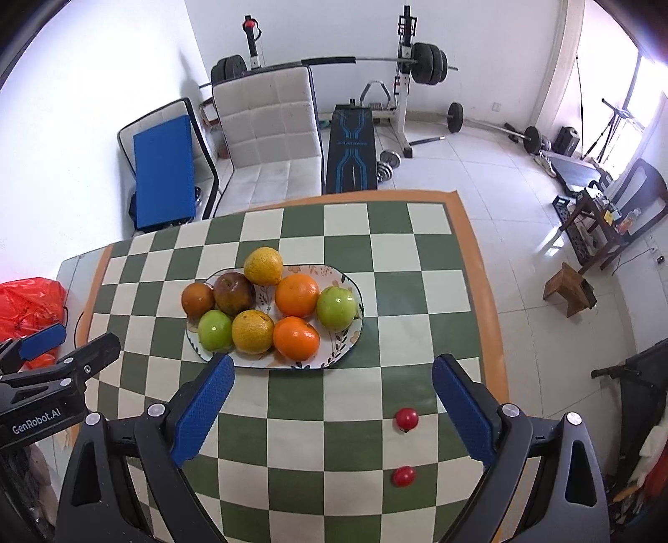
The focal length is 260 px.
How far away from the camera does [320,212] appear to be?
1.573 ft

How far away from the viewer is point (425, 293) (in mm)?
394

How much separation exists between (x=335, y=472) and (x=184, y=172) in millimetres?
1063

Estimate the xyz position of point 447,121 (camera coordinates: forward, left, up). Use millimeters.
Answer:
(1798, -1034, 1445)

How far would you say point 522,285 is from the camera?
3.745 ft

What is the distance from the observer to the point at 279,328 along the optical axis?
32.3 centimetres

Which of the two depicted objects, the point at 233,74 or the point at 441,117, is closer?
the point at 233,74

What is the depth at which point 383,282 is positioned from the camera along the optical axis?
408mm

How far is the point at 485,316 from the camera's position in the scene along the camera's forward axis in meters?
0.365

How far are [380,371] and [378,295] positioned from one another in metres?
0.118

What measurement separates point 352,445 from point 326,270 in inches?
10.29

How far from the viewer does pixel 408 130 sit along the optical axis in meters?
1.812

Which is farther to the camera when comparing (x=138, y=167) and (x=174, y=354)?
(x=138, y=167)

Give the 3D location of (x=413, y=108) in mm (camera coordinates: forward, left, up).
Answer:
(1805, -718, 1538)

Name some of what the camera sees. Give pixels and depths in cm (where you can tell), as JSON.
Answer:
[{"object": "wooden stool", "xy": [568, 290]}, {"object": "oval patterned plate", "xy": [342, 343], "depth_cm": 35.1}, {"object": "red plastic bag", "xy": [29, 309]}, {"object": "dark red apple", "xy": [234, 293], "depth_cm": 34.8}]

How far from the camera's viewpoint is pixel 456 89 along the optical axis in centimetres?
156.0

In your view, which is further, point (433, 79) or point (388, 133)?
point (388, 133)

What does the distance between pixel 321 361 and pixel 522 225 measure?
5.488 ft
